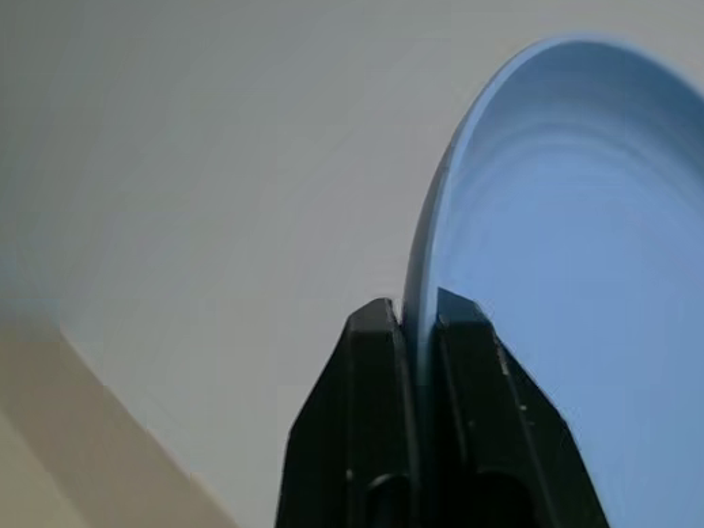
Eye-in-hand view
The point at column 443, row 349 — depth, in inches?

roughly 2.9 inches

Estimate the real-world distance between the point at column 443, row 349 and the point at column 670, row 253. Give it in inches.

roughly 5.0 inches

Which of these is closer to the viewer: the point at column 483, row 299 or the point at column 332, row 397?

the point at column 332, row 397

